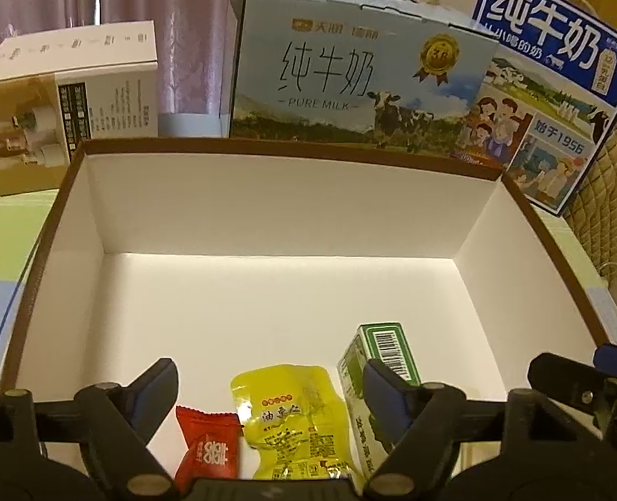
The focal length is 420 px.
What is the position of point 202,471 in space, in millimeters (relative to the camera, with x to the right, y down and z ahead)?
(-60, 129, 213)

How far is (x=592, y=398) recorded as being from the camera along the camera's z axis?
13.5cm

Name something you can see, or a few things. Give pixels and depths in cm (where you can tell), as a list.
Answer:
- green carton [375,351]
- dark blue milk case [556,77]: 41.7 cm
- large open box [282,224]: 33.9 cm
- light blue milk case [354,72]: 37.9 cm
- yellow snack packet [290,421]: 24.8 cm
- white-and-tan box [72,106]: 31.5 cm

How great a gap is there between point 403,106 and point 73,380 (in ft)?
1.302

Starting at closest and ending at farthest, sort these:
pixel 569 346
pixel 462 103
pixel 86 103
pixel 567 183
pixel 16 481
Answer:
pixel 16 481, pixel 569 346, pixel 86 103, pixel 462 103, pixel 567 183

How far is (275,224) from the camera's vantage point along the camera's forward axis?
1.107ft

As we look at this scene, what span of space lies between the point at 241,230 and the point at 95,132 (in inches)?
6.84

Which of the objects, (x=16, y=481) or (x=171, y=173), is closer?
(x=16, y=481)

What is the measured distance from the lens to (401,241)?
0.379 metres

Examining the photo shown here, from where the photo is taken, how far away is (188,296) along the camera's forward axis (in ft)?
1.052

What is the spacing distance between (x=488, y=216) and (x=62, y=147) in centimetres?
40.4

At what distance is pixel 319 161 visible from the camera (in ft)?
0.983

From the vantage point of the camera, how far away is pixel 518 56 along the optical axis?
16.68 inches

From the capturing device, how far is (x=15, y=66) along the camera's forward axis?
28.5cm

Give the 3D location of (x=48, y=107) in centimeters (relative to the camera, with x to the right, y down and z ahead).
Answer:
(-22.9, -13.2, 30.5)

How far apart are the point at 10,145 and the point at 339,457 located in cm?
39.0

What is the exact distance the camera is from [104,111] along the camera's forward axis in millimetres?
332

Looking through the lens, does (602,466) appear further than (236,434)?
No
